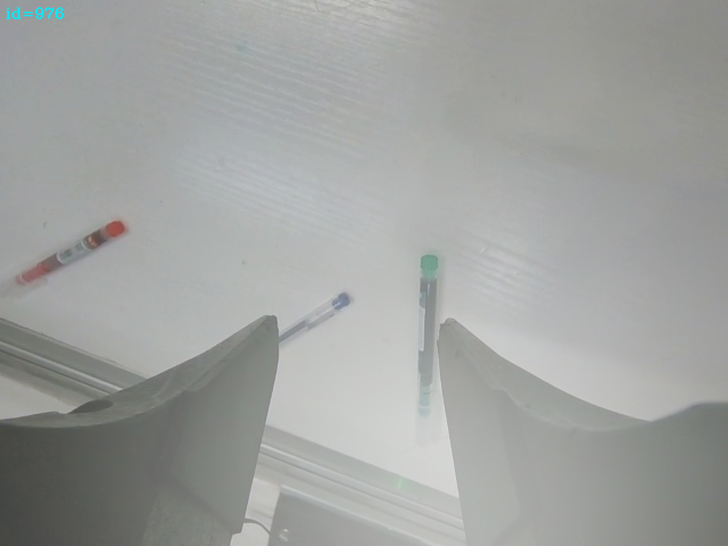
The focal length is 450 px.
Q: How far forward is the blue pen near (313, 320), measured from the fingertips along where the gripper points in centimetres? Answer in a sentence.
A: The approach-axis offset between the TCP and the blue pen near (313, 320) is 7.4 centimeters.
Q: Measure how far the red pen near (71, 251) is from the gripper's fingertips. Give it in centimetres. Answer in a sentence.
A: Right now, the red pen near (71, 251) is 24.5 centimeters from the gripper tips.
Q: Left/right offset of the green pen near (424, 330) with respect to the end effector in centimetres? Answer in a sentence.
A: The sideways correction needed to align the end effector with the green pen near (424, 330) is 3.5 centimeters right.
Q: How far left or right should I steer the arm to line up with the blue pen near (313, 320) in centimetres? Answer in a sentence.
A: The horizontal offset in the image from the tool tip to the blue pen near (313, 320) is 3.2 centimeters left.
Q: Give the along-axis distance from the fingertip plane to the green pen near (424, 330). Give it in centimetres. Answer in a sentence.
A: Projected onto the approach axis, the distance from the fingertips to the green pen near (424, 330) comes to 5.8 centimeters.
